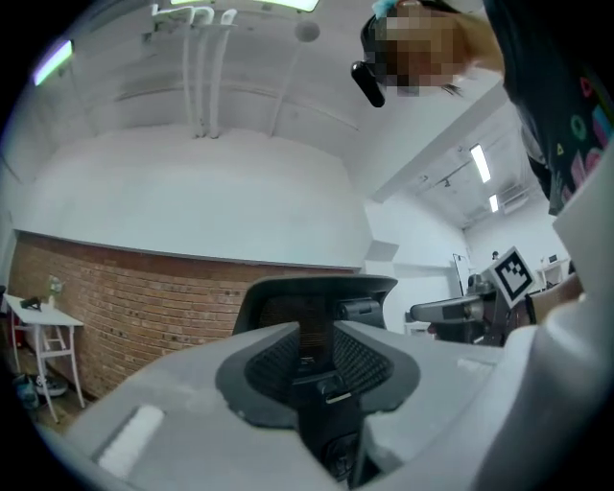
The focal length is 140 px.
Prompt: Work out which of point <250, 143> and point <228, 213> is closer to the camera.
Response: Point <228, 213>

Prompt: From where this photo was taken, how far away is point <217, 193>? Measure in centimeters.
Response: 108.0 centimeters

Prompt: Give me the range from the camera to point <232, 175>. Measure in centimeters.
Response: 119.3 centimeters

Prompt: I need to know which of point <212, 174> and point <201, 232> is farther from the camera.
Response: Point <212, 174>

